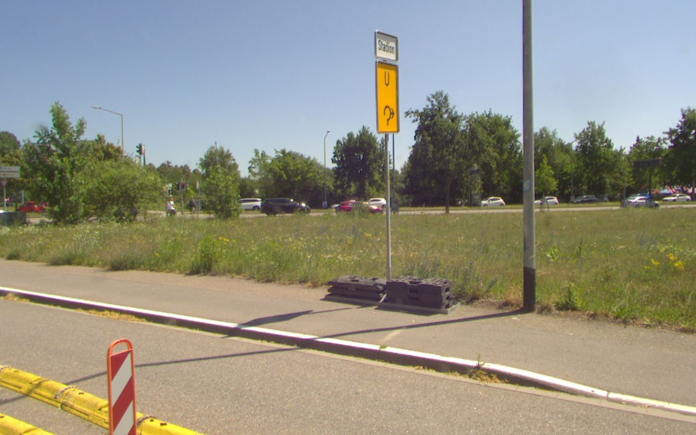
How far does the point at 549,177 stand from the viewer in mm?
48530

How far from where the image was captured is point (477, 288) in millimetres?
7008

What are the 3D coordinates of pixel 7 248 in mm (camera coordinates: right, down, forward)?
(-9264, 791, 14176)

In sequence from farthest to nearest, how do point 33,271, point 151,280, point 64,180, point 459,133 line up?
point 459,133 → point 64,180 → point 33,271 → point 151,280

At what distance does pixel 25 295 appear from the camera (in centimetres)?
863

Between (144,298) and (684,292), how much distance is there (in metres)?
7.56

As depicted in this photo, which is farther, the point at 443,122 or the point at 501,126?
the point at 501,126

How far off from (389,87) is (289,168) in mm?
61151

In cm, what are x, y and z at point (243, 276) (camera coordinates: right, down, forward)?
(-191, 103, 944)

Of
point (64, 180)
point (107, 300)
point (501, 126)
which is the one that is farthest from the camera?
point (501, 126)

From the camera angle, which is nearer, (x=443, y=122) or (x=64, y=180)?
(x=64, y=180)

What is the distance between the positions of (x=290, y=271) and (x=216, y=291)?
138 centimetres

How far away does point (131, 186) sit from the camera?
88.1 ft

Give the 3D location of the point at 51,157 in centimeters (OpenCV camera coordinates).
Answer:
(-1351, -264, 2359)

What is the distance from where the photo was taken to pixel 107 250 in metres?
11.4

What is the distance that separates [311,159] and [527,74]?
67.8m

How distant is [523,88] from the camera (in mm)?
6240

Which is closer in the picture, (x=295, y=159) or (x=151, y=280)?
(x=151, y=280)

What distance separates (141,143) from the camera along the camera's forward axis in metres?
43.9

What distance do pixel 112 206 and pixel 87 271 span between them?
16427 mm

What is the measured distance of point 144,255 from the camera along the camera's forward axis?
36.5 ft

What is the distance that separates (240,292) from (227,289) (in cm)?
34

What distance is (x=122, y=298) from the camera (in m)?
7.94
